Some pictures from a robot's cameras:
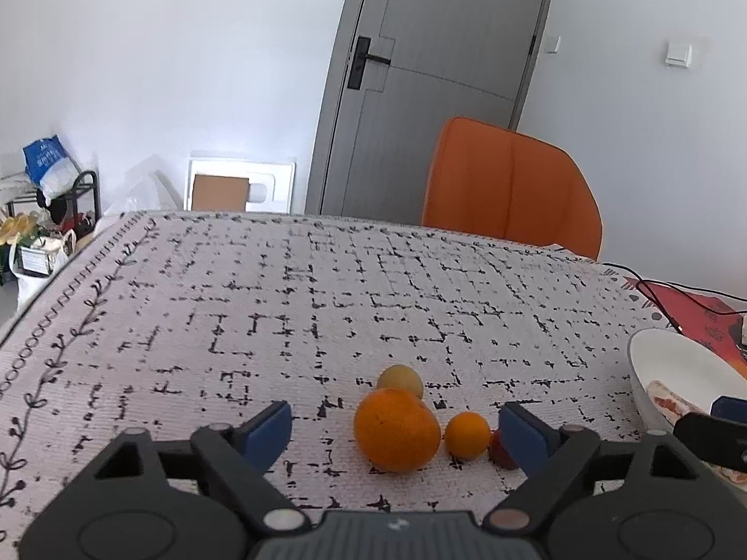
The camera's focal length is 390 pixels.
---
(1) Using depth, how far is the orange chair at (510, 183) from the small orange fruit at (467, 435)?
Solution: 28.2 inches
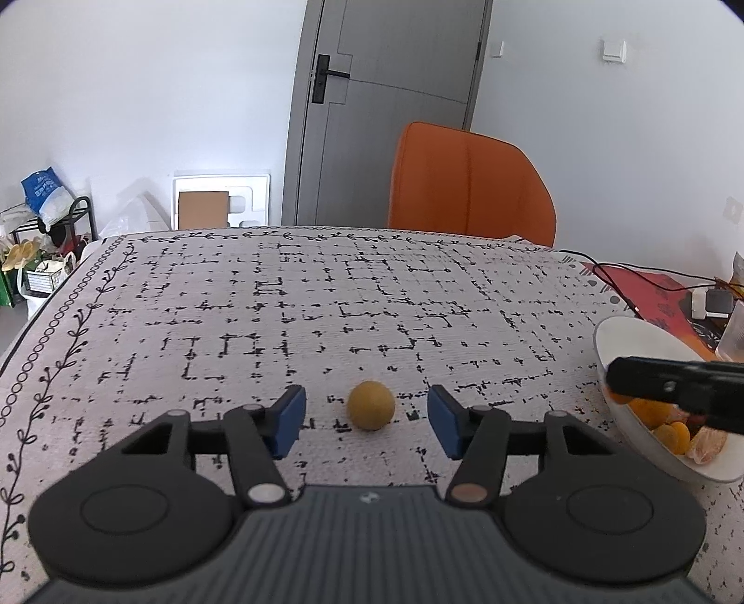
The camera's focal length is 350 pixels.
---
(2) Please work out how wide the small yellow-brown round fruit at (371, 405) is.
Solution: 1.1 inches
